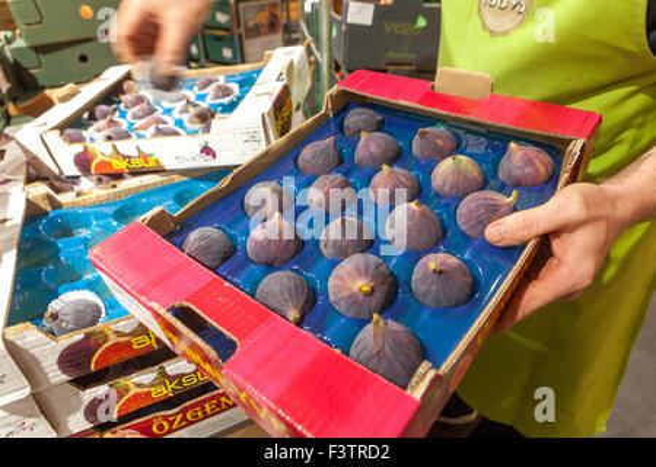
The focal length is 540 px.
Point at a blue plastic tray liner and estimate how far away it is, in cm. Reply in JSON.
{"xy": [403, 264], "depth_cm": 47.7}
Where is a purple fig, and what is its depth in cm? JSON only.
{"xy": [388, 350], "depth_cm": 38.3}
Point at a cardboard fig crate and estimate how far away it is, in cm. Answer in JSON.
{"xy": [287, 349], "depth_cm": 37.0}
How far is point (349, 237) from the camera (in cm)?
47.6
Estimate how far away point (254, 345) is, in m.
0.373
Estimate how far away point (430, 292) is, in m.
0.435
